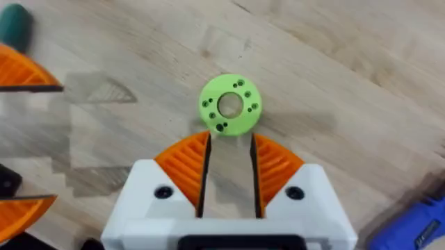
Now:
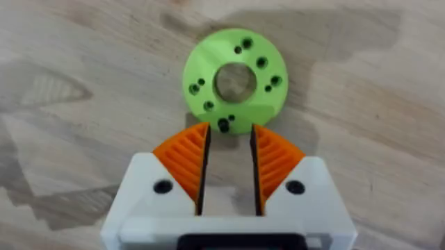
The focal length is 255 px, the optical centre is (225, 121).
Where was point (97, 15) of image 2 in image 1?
[154, 54]
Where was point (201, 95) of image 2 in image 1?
[209, 108]
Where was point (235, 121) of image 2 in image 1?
[227, 127]
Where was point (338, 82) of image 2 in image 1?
[292, 115]
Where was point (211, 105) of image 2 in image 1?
[213, 115]
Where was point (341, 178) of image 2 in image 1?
hidden
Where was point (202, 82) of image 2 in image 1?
[211, 100]
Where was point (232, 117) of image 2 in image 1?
[226, 124]
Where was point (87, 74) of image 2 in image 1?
[138, 87]
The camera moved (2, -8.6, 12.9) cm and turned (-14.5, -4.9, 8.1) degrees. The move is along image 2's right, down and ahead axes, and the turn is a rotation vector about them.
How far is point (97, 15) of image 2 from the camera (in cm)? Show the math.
In image 1: (154, 54)
Lens distortion: small
With the camera's turn undone = (154, 54) rotated by (14.5, 4.9, -8.1) degrees = (157, -8)
Parallax in x = 157 - 97 = 60 px
Pixels from centre = 157 - 225 = -68 px
Depth = (focal length * move right - pixels from centre * move ahead) / parallax = (255 * 2 - (-68) * 12.9) / 60 = (510 - (-877.2)) / 60 = 1387.2 / 60 = 23.1 cm
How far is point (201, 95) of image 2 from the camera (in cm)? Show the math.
In image 1: (209, 108)
Lens distortion: small
With the camera's turn undone = (209, 108) rotated by (14.5, 4.9, -8.1) degrees = (224, 42)
Parallax in y = 42 - 95 = -53 px
Pixels from centre = 42 - 121 = -79 px
Depth = (focal length * move down - pixels from centre * move ahead) / parallax = (255 * (-8.6) - (-79) * 12.9) / (-53) = (-2193 - (-1019.1)) / (-53) = -1173.9 / (-53) = 22.1 cm
